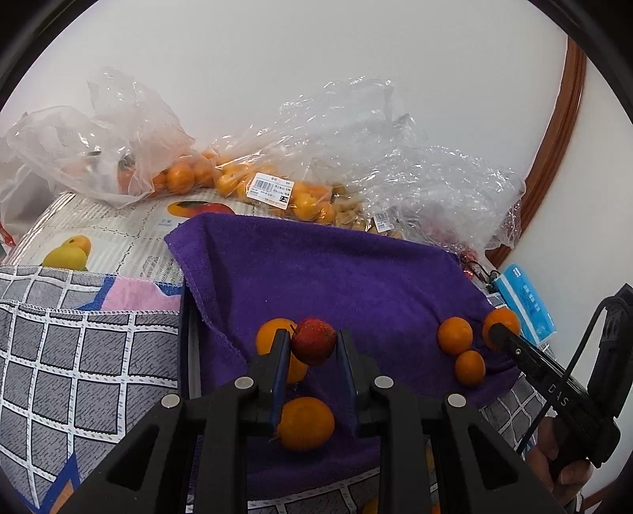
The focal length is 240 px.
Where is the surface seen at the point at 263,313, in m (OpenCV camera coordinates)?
(-0.038, 0.029, 0.181)

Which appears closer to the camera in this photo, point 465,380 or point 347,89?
point 465,380

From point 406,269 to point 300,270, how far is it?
148mm

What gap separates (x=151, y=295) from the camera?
15.6 cm

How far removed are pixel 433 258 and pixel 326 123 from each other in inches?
9.25

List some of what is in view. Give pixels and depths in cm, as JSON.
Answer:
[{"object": "purple towel", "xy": [336, 277], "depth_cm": 24.2}, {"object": "fruit-printed sheet", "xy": [111, 233], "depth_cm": 18.0}, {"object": "small red fruit", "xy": [315, 341], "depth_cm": 11.1}]

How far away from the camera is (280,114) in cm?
25.9

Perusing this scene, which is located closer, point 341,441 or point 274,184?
point 341,441

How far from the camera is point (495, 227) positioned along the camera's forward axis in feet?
1.347

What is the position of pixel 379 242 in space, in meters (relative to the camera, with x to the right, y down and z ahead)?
(0.078, -0.038, 0.275)

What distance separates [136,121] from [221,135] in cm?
18.7

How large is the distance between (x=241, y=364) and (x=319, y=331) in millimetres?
61

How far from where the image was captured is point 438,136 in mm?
359

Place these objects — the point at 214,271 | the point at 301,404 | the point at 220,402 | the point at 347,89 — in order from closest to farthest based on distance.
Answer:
the point at 220,402 < the point at 301,404 < the point at 214,271 < the point at 347,89

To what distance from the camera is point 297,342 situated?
0.112 metres

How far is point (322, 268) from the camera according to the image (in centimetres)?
24.4

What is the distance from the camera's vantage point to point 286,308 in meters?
0.193

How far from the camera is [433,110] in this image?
322 mm
